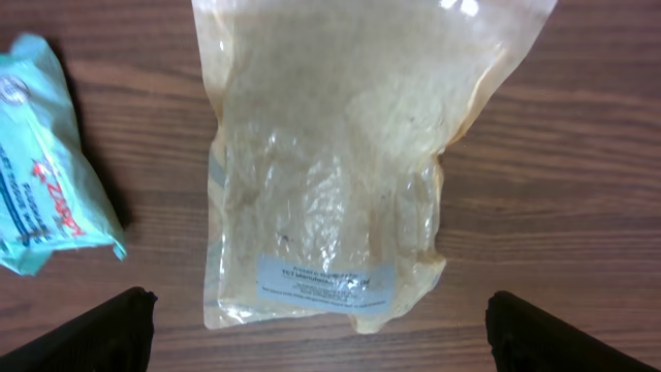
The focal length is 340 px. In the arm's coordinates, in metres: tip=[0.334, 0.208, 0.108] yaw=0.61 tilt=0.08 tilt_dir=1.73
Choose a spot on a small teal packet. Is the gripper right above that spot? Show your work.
Small teal packet: at (58, 217)
Going straight down, the gripper lands at: (321, 177)
Gap right in the image: about -0.138 m
Gap up in the image: about -0.011 m
Image right, in the arm's axes = (cos(yaw), sin(yaw)) = (cos(0.61), sin(0.61)) = (0.820, 0.573)
Image up, in the arm's axes = (-sin(yaw), cos(yaw)) = (-0.573, 0.820)
Move = gap right * image right + gap up * image up = -0.138 * (0.820, 0.573) + (-0.011) * (-0.573, 0.820) = (-0.107, -0.088) m
Goal = tip + move = (0.334, 0.208) + (-0.107, -0.088) = (0.227, 0.120) m
Distance to move = sqrt((-0.107)^2 + (-0.088)^2) = 0.139 m
Lined up (within 0.02 m)? 0.139 >= 0.02, so no
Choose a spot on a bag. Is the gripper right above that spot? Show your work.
Bag: at (352, 83)
Going straight down, the gripper lands at: (321, 177)
Gap right in the image: about 0.017 m
Gap up in the image: about 0.055 m
Image right, in the arm's axes = (cos(yaw), sin(yaw)) = (cos(0.61), sin(0.61)) = (0.820, 0.573)
Image up, in the arm's axes = (-sin(yaw), cos(yaw)) = (-0.573, 0.820)
Move = gap right * image right + gap up * image up = 0.017 * (0.820, 0.573) + 0.055 * (-0.573, 0.820) = (-0.018, 0.055) m
Goal = tip + move = (0.334, 0.208) + (-0.018, 0.055) = (0.316, 0.263) m
Distance to move = sqrt((-0.018)^2 + 0.055^2) = 0.058 m
Lined up (within 0.02 m)? 0.058 >= 0.02, so no
